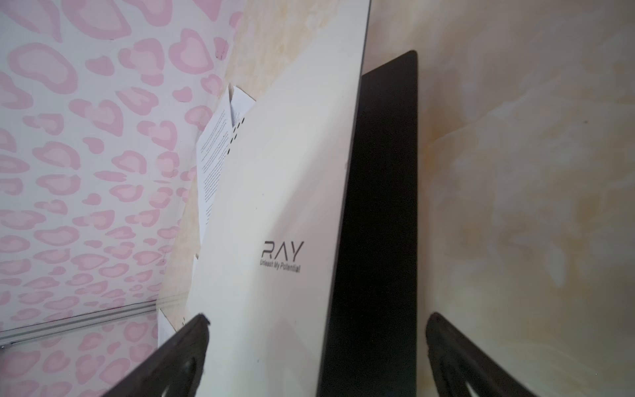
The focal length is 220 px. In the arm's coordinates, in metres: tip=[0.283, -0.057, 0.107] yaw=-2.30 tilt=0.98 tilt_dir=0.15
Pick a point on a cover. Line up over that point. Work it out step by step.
Cover: pixel (274, 206)
Where the gripper would land: (411, 285)
Gap right in the image: about -0.071 m
Gap up in the image: about 0.052 m
Image right, in the arm's axes = (cos(yaw), sin(yaw)) = (cos(-2.30), sin(-2.30)) = (-0.666, -0.746)
Image up, in the arm's axes = (-sin(yaw), cos(yaw)) = (0.746, -0.666)
Move = gap right * image right + gap up * image up = -0.071 * (-0.666, -0.746) + 0.052 * (0.746, -0.666) = (0.086, 0.018) m
Target = tip + move = (0.283, -0.057) + (0.086, 0.018) = (0.369, -0.039) m
Distance to move = sqrt(0.086^2 + 0.018^2) = 0.088 m
Lined up before moving (within 0.02 m)? 0.088 >= 0.02, so no
